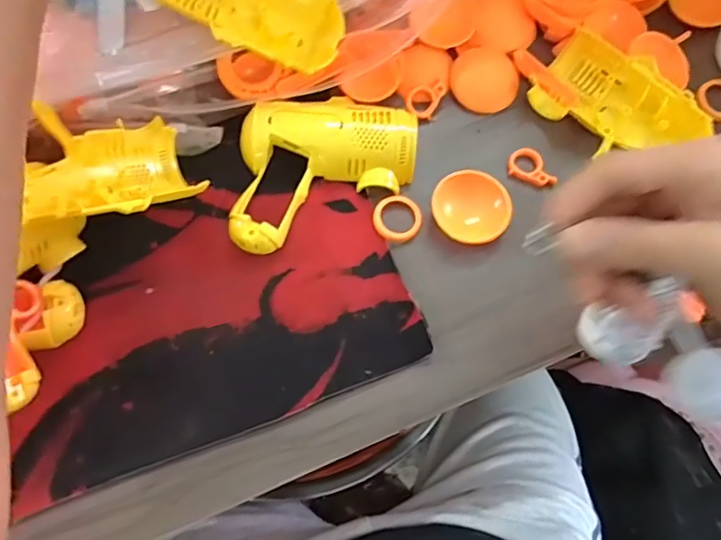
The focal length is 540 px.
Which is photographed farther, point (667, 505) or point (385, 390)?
point (667, 505)

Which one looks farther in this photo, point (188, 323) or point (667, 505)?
point (667, 505)

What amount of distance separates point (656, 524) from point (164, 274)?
52.6 centimetres

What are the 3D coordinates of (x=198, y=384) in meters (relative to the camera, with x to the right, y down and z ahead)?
(-0.111, 0.079, 0.368)

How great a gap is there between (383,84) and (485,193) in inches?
4.98

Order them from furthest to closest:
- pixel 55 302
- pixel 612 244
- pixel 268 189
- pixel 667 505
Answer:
pixel 667 505, pixel 268 189, pixel 55 302, pixel 612 244

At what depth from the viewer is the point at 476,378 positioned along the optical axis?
1.180ft

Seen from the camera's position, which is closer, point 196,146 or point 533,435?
point 196,146

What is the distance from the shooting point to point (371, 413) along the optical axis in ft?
1.183

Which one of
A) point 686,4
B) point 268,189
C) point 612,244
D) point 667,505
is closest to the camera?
point 612,244

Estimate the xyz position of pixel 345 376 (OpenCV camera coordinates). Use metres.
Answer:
(-0.010, 0.073, 0.365)

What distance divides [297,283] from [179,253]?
0.296 ft

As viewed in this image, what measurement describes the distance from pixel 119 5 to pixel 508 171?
0.302 m

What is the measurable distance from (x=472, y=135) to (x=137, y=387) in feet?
1.018

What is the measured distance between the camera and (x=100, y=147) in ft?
1.194

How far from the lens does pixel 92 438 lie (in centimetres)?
35.3

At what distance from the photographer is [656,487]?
539 mm

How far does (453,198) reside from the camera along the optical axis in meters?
0.384

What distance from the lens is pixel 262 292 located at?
0.382 metres

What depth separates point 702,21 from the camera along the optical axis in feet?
1.425

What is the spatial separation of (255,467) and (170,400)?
75 millimetres

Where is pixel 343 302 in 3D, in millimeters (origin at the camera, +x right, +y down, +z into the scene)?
(-12, 23, 381)

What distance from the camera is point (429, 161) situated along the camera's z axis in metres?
0.420
